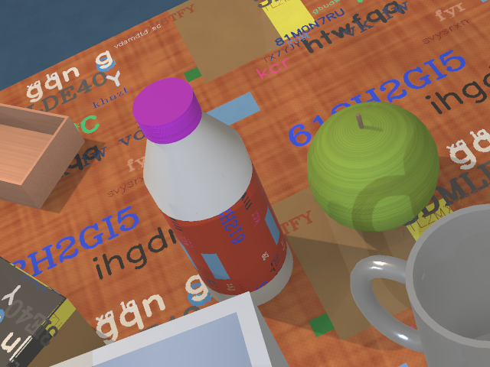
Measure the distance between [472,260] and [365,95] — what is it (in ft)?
0.672

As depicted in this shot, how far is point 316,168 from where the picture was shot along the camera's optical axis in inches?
18.93

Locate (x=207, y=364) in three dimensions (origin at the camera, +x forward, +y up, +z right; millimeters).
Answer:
(384, -78, -16)

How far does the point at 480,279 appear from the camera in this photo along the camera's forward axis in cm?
41.0

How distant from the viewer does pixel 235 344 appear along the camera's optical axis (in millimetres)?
378

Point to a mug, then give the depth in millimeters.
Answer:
(440, 288), 400 millimeters

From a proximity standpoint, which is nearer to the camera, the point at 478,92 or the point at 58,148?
the point at 478,92

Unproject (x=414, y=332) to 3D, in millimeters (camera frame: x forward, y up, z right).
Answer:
(432, -72, 83)

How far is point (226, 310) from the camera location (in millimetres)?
362

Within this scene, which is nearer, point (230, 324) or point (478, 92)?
point (230, 324)

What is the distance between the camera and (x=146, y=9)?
199.8 centimetres

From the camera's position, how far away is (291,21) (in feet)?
2.116

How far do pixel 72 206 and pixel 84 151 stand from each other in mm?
48

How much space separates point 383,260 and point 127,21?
1.684 metres

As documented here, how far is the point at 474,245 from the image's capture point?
1.274 feet

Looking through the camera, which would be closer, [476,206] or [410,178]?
[476,206]

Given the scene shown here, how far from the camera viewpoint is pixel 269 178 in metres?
0.559

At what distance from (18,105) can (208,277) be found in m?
0.266
